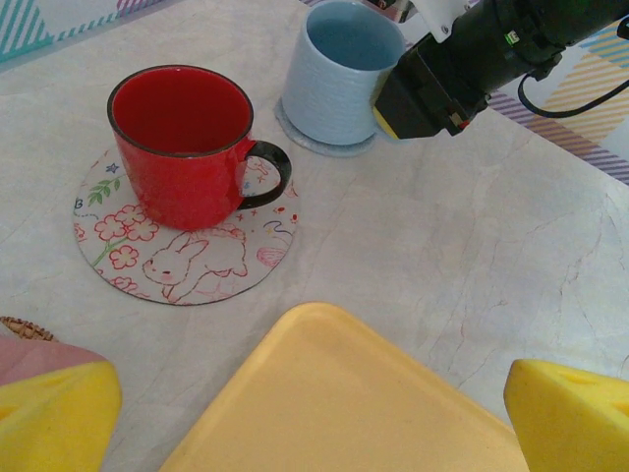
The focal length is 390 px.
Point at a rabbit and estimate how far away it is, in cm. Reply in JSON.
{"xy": [198, 270], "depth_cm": 27.9}
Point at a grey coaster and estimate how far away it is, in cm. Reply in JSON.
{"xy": [314, 147], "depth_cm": 37.2}
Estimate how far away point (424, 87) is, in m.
0.26
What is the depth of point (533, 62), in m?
0.24
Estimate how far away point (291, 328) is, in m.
0.27
